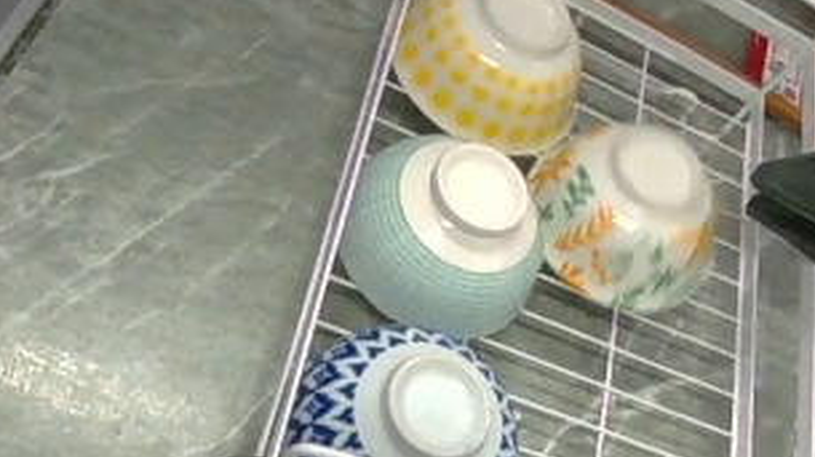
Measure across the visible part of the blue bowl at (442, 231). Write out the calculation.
Physical size ≈ 9.5 cm
Edge pixels: (352, 210), (538, 260)
Apparent size = √((538 − 352)² + (260 − 210)²) = 193 px
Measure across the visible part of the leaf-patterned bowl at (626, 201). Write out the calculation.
Physical size ≈ 10.2 cm
Edge pixels: (622, 126), (622, 308)
Apparent size = 308 − 126 = 182 px
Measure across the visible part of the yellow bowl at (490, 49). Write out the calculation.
Physical size ≈ 10.2 cm
Edge pixels: (401, 34), (577, 78)
Apparent size = √((577 − 401)² + (78 − 34)²) = 181 px
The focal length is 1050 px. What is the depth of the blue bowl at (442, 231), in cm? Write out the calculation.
Depth = focal length × physical size ÷ apparent size = 1050 × 9.5 ÷ 193 = 51.7 cm
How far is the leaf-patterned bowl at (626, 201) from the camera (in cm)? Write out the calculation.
Depth = focal length × physical size ÷ apparent size = 1050 × 10.2 ÷ 182 = 58.8 cm
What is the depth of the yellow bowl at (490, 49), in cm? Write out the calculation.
Depth = focal length × physical size ÷ apparent size = 1050 × 10.2 ÷ 181 = 59.2 cm
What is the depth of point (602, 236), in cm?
58.0
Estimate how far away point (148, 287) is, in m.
0.518
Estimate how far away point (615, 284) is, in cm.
59.2
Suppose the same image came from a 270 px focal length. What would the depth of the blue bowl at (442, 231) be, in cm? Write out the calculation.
Depth = focal length × physical size ÷ apparent size = 270 × 9.5 ÷ 193 = 13.3 cm
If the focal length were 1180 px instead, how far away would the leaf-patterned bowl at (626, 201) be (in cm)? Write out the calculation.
Depth = focal length × physical size ÷ apparent size = 1180 × 10.2 ÷ 182 = 66.1 cm
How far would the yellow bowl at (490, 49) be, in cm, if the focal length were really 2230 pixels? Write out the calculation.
Depth = focal length × physical size ÷ apparent size = 2230 × 10.2 ÷ 181 = 125.7 cm
